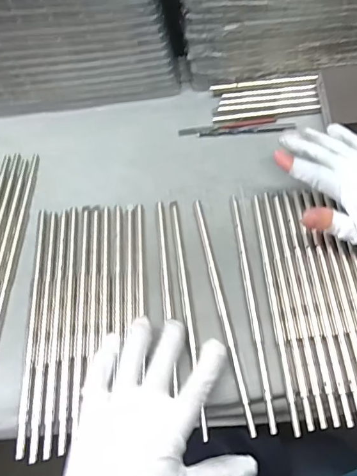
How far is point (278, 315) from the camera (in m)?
0.373
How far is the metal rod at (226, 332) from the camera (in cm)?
37.6
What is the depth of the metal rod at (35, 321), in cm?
37.1
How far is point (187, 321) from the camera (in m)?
0.373
